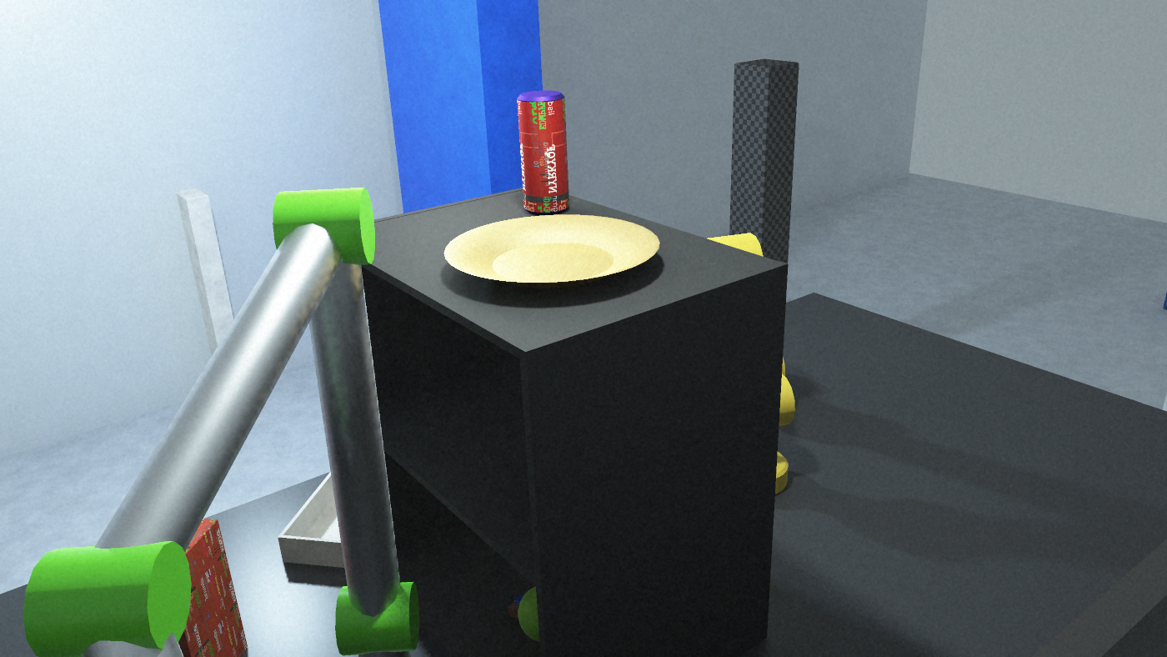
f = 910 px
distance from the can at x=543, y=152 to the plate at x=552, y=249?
0.151 meters
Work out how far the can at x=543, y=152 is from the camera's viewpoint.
1.011 meters
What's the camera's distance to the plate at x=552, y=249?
0.916 meters
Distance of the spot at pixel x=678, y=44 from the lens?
4.094 meters
